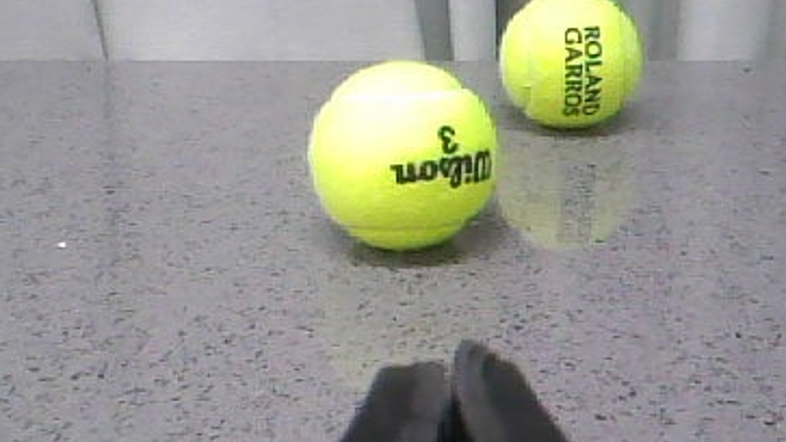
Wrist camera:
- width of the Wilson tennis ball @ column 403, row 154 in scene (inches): 2.6
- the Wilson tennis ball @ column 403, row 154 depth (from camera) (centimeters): 35.5
